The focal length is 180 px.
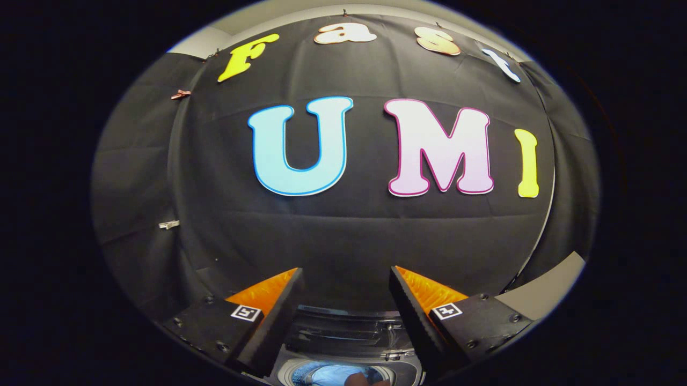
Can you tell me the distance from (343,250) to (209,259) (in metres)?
0.609

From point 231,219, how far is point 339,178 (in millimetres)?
384

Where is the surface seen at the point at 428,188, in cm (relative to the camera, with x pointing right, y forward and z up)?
(20.6, 41.9, 3.4)

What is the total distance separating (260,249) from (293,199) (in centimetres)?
22.8

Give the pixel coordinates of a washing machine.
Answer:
(343, 343)

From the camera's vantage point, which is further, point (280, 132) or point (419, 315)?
point (280, 132)

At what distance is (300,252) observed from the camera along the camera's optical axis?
0.472m

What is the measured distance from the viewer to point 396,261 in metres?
0.452

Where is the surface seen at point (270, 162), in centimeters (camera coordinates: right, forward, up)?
(-21.1, 43.8, 11.8)

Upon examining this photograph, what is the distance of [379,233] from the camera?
0.444 meters

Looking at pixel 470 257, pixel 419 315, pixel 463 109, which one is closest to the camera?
pixel 419 315

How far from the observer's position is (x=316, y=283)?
488 millimetres

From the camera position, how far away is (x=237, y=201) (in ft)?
1.524

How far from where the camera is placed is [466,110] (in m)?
0.369

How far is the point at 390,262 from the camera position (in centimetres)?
45.4

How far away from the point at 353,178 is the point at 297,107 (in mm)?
282

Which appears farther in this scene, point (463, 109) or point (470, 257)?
point (470, 257)

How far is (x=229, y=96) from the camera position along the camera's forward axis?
41.1 cm
